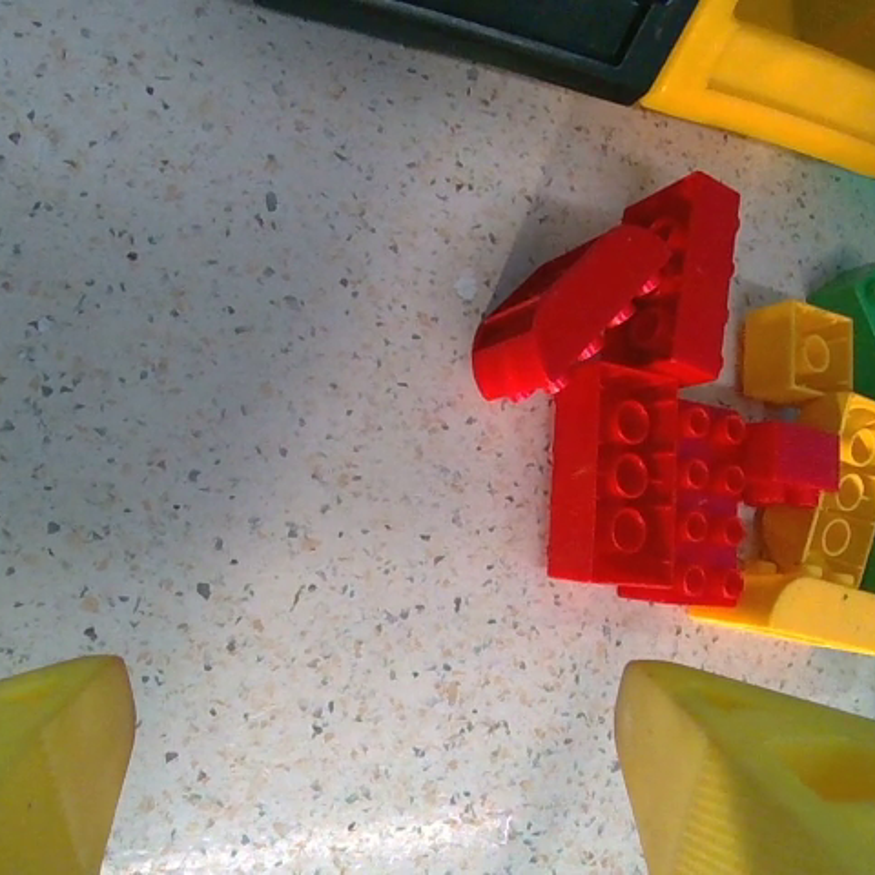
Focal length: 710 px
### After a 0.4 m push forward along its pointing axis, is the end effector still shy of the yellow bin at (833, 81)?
No.

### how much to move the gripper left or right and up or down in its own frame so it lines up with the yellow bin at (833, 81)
Right by 0.149 m; up by 0.072 m.

